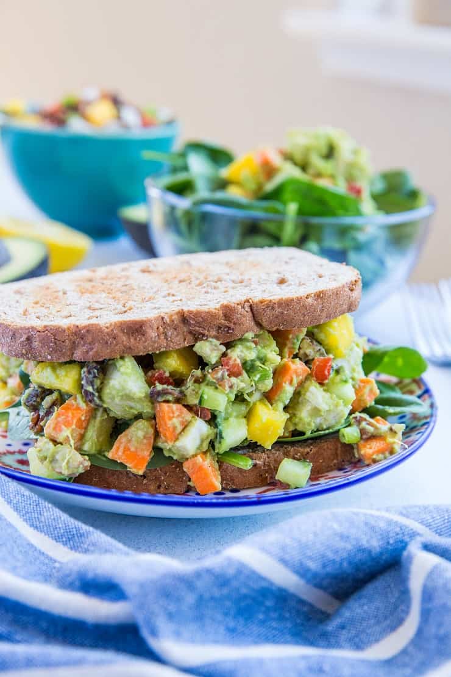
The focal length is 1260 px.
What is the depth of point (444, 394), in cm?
57.6
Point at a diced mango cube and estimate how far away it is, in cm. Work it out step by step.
Location: (58, 376)
Edges: (32, 372), (80, 380)
Apparent size = sqrt((80 - 32)^2 + (380 - 372)^2) = 49 px
Real size ≈ 1.7 cm
Depth = focal length * real size / apparent size = 1260 * 1.7 / 49 = 43.7 cm
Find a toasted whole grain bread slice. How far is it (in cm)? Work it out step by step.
Location: (229, 474)
Edges: (75, 480), (353, 451)
Apparent size = sqrt((353 - 75)^2 + (480 - 451)^2) = 280 px
Real size ≈ 10.0 cm
Depth = focal length * real size / apparent size = 1260 * 10.0 / 280 = 45.0 cm
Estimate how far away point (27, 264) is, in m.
0.624
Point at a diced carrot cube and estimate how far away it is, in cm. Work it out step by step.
Location: (69, 422)
Edges: (54, 441), (85, 404)
Apparent size = sqrt((85 - 54)^2 + (441 - 404)^2) = 48 px
Real size ≈ 1.7 cm
Depth = focal length * real size / apparent size = 1260 * 1.7 / 48 = 44.6 cm
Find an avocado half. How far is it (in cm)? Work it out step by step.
Location: (137, 225)
Edges: (130, 205), (150, 255)
Apparent size = sqrt((150 - 130)^2 + (255 - 205)^2) = 54 px
Real size ≈ 3.2 cm
Depth = focal length * real size / apparent size = 1260 * 3.2 / 54 = 74.7 cm
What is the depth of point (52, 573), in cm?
39.0
